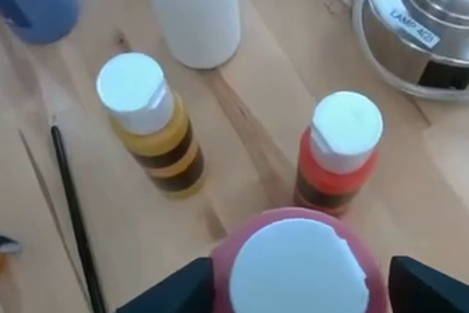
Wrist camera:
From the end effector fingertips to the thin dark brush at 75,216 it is 19 cm.
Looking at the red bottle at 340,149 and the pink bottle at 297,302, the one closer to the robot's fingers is the pink bottle.
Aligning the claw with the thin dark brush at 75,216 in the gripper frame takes 13 cm left and 4 cm down.
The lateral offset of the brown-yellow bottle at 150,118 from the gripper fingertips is 6 cm left.
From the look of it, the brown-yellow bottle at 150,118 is 18 cm from the camera.
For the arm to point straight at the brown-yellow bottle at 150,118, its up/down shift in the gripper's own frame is 3 cm up.
